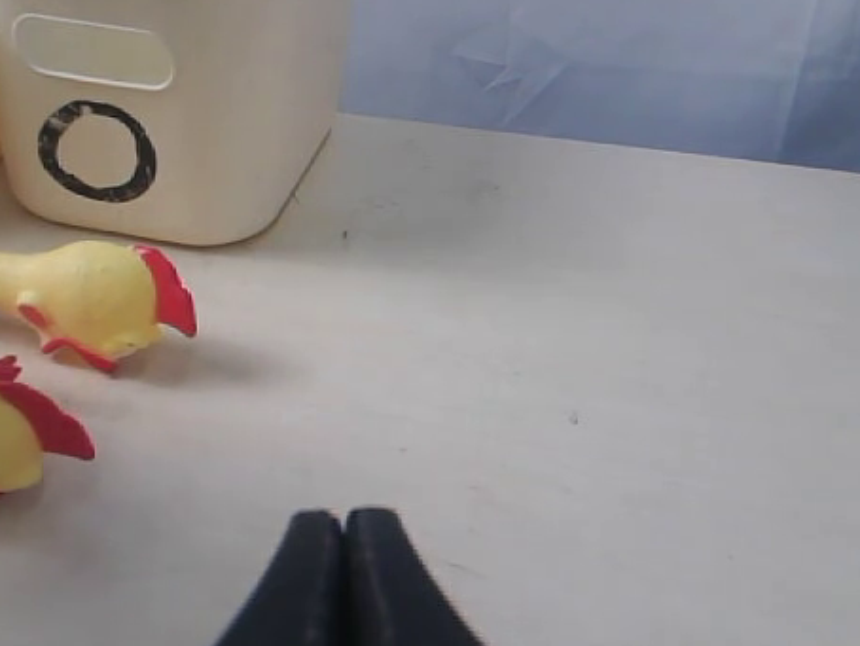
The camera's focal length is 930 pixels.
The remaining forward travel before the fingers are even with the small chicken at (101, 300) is 275 mm.
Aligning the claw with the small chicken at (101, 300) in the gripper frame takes 100 mm left and 55 mm down.
